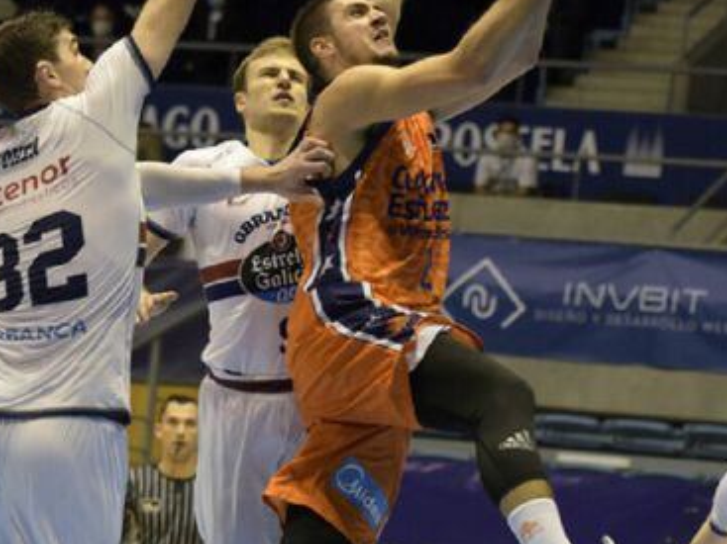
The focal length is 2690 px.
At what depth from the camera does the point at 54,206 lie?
25.5 feet

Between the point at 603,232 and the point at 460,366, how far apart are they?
1464 centimetres

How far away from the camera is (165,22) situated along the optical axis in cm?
783

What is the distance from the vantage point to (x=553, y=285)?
66.9 ft

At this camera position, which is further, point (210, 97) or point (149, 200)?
point (210, 97)

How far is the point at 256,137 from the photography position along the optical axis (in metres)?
9.20

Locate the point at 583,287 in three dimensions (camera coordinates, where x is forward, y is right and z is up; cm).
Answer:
(2034, 166, -12)

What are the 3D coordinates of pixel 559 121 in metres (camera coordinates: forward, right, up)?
(23.54, 1.72, 1.32)

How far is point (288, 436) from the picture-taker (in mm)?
8525

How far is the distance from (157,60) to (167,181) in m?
0.40

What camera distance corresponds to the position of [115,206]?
25.6 ft

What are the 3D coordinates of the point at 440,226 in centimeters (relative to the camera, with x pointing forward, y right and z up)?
(791, 23, 13)

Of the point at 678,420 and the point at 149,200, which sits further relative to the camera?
the point at 678,420

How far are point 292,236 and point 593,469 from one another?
33.3 ft

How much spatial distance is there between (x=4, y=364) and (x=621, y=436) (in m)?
12.8

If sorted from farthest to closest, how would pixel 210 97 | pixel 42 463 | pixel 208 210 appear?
pixel 210 97 → pixel 208 210 → pixel 42 463

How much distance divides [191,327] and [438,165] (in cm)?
1172

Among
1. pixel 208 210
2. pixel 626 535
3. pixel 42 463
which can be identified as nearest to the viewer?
pixel 42 463

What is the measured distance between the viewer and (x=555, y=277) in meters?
20.4

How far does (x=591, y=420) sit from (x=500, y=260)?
4.60 feet

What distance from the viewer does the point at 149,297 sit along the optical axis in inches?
361

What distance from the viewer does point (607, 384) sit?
810 inches
